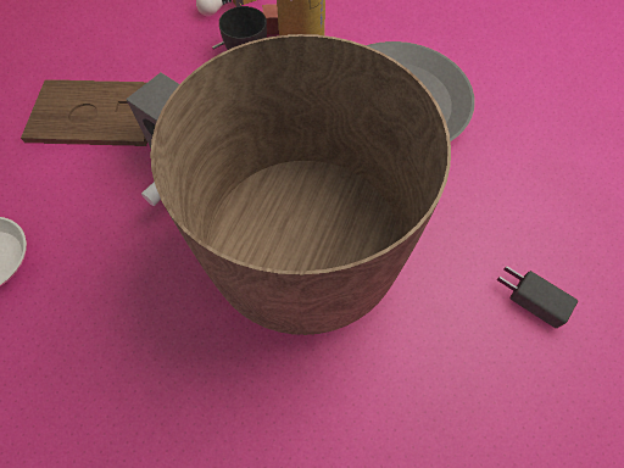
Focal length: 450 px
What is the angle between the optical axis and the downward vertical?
27 deg
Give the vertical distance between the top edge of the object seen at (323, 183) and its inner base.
0.147 metres
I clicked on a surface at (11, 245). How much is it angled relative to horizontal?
1 deg
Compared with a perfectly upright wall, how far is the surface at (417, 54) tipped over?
57 deg
